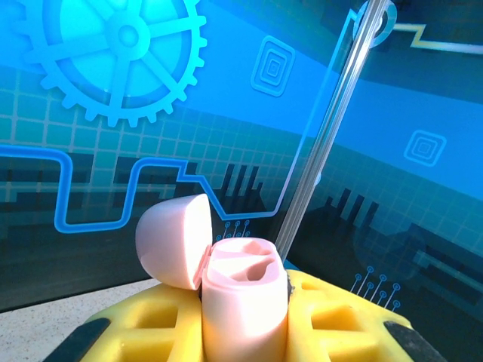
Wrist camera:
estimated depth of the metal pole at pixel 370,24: 778 mm
